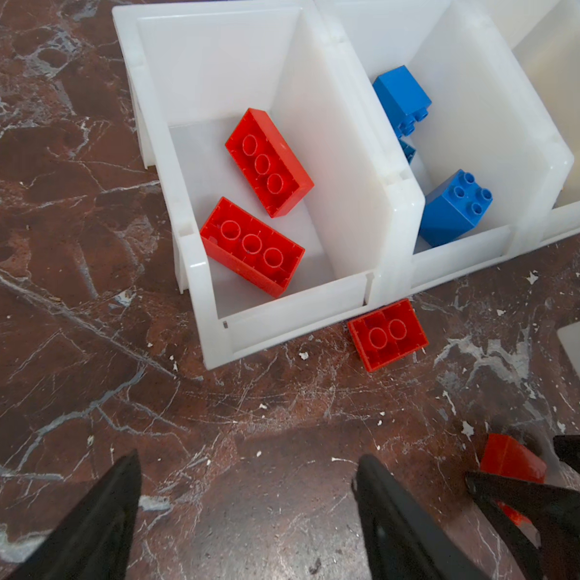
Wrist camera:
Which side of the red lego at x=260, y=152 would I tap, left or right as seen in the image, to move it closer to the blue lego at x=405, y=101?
left
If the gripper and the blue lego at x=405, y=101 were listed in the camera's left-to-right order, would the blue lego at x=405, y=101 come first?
no
